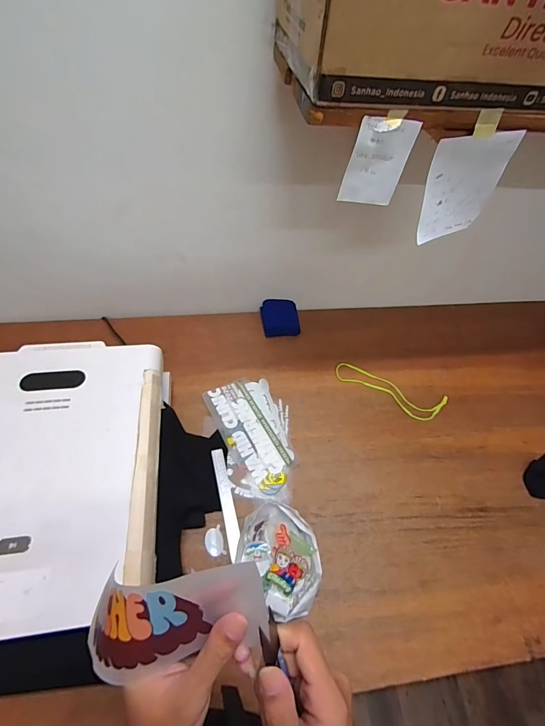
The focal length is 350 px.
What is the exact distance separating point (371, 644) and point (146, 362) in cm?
71.1

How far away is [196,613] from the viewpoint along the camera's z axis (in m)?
0.241

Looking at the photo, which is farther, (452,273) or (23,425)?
(452,273)

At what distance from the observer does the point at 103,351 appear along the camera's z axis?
0.772 m

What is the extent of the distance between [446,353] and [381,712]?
124.4 cm

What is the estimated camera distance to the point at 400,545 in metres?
0.759

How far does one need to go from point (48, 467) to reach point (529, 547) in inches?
39.31

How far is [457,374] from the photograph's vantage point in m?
1.010

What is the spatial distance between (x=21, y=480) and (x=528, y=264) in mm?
1563

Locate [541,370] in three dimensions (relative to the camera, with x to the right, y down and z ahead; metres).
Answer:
(0.801, 0.022, 1.043)

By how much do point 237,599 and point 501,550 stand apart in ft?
2.556

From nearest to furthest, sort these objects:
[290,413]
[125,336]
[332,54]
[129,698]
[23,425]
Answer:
[129,698], [332,54], [23,425], [290,413], [125,336]

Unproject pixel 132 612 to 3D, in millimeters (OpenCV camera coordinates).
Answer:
(-94, 167, 235)

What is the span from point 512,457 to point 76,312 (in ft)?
4.228

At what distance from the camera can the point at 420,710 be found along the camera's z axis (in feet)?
3.957

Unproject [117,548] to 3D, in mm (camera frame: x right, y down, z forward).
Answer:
(-253, 303, 571)

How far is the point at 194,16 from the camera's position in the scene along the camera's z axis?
68.4 cm

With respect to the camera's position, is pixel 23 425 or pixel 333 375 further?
pixel 333 375

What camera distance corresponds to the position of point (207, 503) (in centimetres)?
76.0

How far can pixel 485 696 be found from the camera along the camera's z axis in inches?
49.48

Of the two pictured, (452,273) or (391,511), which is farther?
(452,273)

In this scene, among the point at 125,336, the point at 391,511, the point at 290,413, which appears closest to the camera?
the point at 391,511

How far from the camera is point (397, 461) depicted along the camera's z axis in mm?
859
